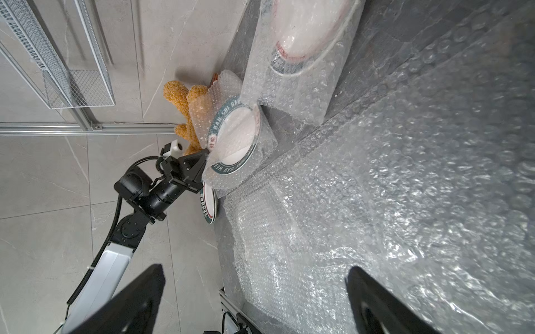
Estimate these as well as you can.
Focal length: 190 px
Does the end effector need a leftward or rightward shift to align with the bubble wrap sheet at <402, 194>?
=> Right.
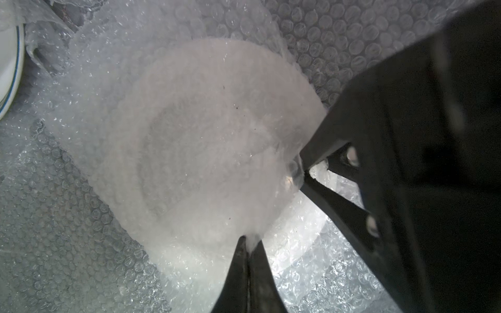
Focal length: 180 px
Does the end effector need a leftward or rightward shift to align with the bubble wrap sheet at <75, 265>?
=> Left.
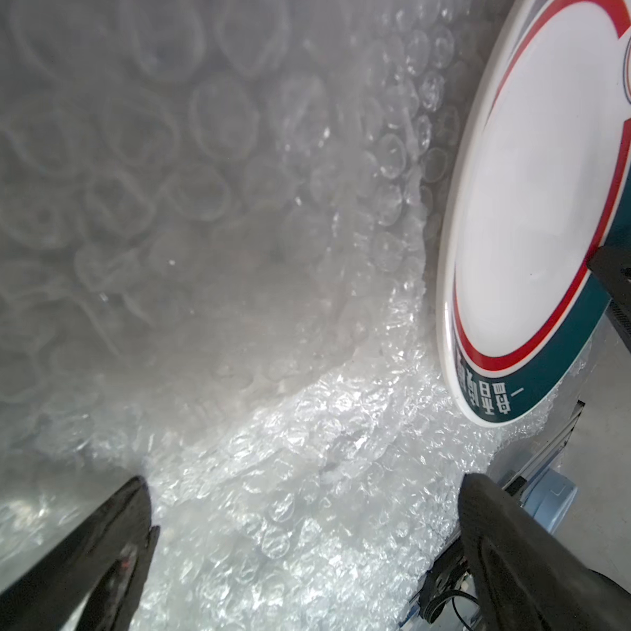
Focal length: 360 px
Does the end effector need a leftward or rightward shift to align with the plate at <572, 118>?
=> Right.
